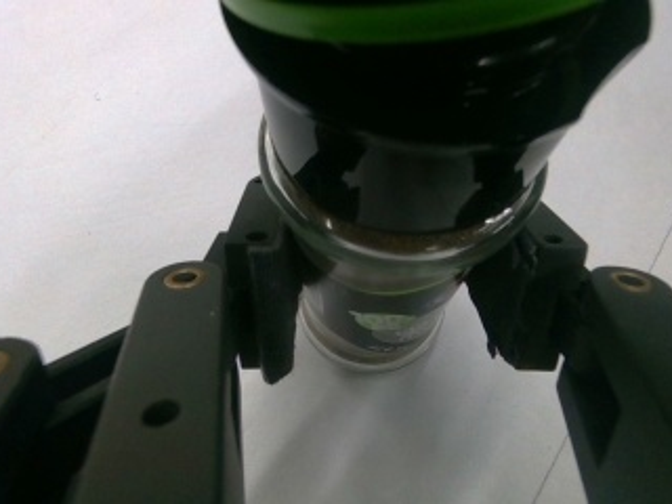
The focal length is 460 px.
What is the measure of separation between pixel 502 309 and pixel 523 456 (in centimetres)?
7.2

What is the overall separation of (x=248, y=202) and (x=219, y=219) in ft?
0.269

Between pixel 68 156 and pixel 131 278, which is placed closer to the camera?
pixel 131 278

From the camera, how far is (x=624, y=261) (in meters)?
0.143

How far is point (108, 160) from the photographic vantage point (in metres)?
0.162

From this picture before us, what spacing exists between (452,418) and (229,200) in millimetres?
98

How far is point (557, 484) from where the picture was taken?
0.379ft

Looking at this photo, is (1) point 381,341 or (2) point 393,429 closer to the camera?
(1) point 381,341

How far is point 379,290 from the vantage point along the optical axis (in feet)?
0.213

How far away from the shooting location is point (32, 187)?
0.518 ft

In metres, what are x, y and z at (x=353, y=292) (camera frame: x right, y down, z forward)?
(0.003, 0.006, 0.068)

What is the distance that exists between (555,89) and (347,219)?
2.6 cm

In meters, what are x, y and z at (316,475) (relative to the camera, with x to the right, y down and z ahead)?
(-0.005, 0.058, 0.118)

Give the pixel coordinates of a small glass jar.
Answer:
(385, 246)

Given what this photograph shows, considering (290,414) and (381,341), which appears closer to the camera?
(381,341)

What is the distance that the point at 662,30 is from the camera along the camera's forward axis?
0.189m

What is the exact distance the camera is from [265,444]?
0.398 feet

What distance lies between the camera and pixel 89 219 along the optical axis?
15.2 cm
